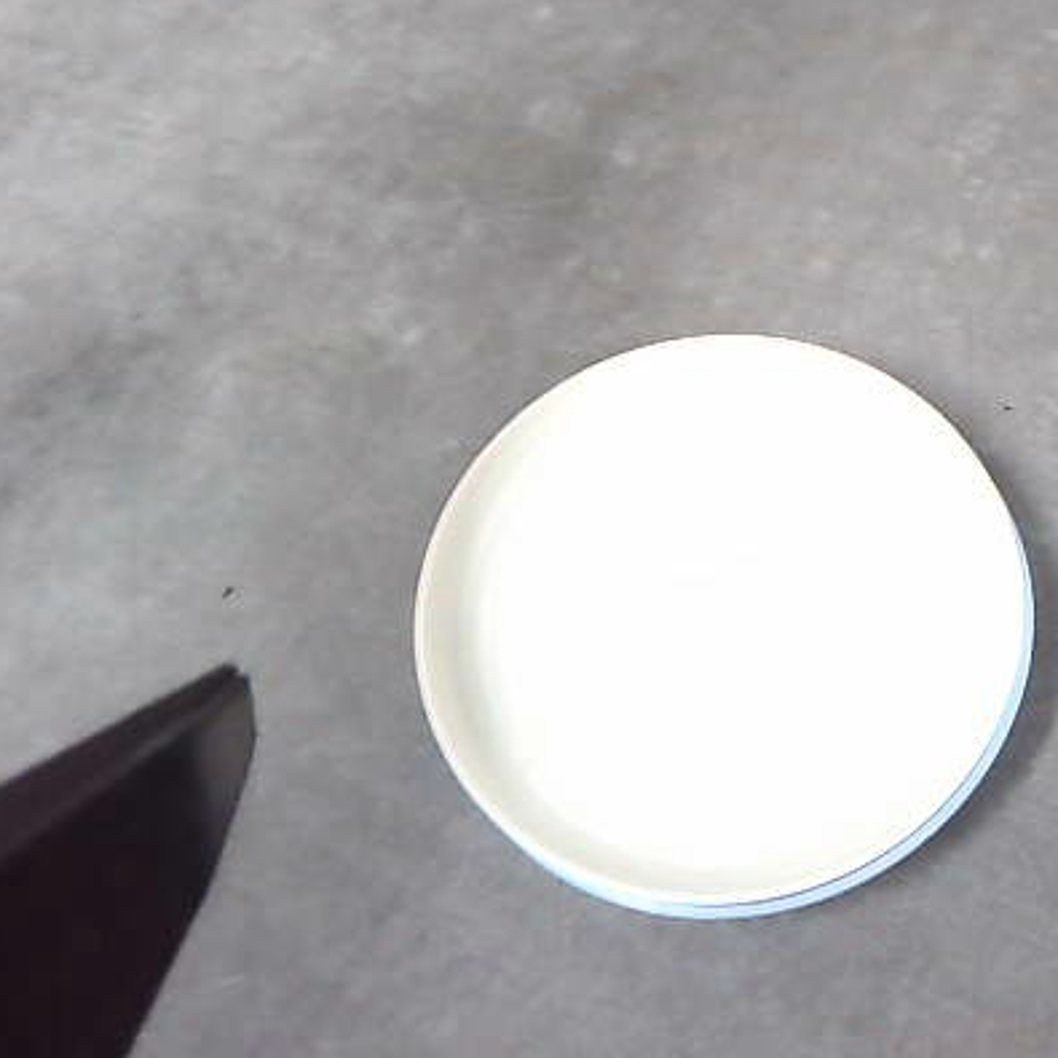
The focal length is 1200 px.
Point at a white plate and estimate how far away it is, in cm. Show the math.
Pixel: (724, 617)
Opposite edges: (512, 838), (938, 412)
Apparent size = √((938 − 512)² + (838 − 412)²) = 602 px
Physical size ≈ 20.2 cm
Depth = focal length × physical size ÷ apparent size = 1200 × 20.2 ÷ 602 = 40.3 cm
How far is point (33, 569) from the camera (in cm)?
50.2
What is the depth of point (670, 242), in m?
0.541
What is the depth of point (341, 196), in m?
0.602
